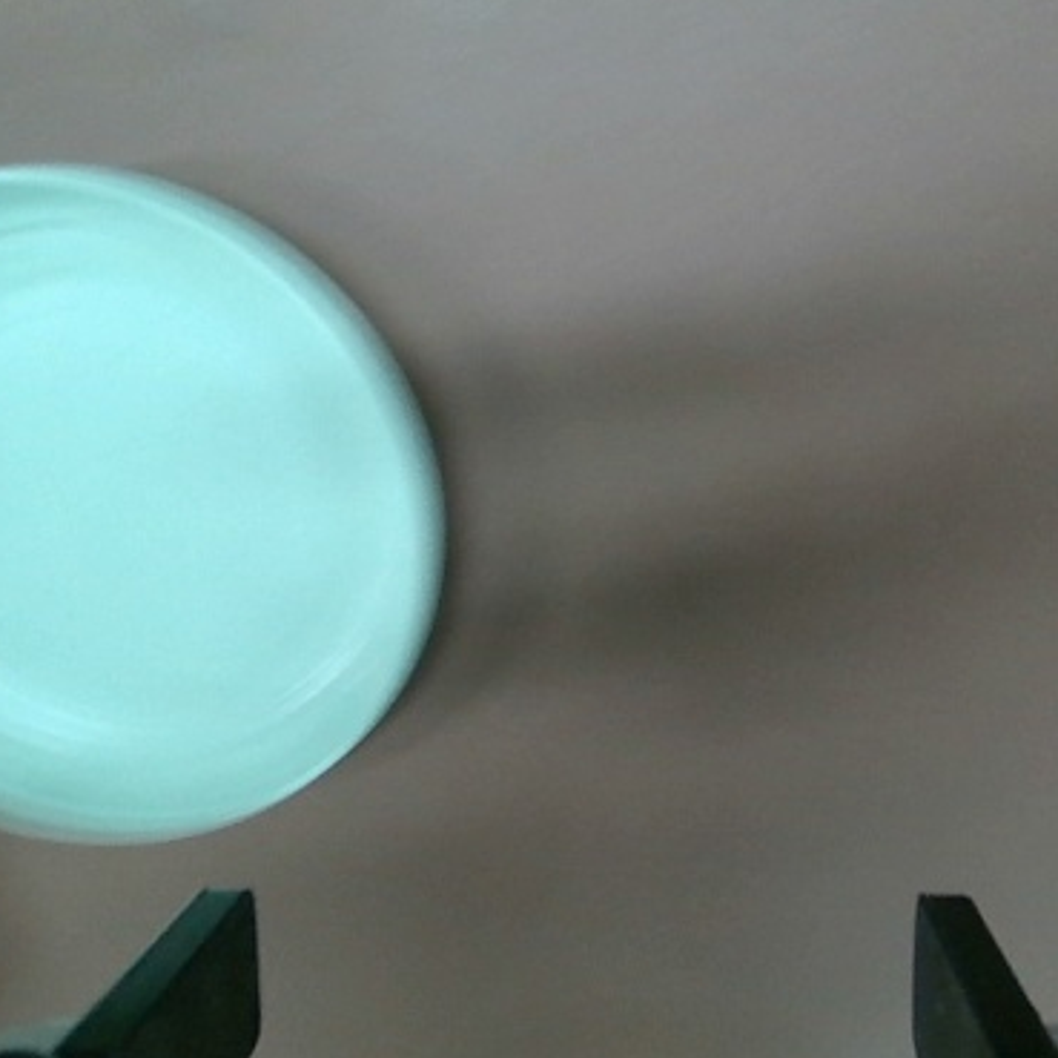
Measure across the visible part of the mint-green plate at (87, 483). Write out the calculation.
Actual size ~ 20.1 cm
Opposite edges: (88, 170), (88, 838)
Apparent size = 838 - 170 = 668 px
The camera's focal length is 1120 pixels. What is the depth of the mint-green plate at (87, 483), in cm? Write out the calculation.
Depth = focal length * actual size / apparent size = 1120 * 20.1 / 668 = 33.7 cm
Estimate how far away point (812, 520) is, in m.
0.343
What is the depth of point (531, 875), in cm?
37.7
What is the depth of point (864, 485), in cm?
34.0
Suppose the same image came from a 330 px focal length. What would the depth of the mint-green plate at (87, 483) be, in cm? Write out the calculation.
Depth = focal length * actual size / apparent size = 330 * 20.1 / 668 = 9.9 cm
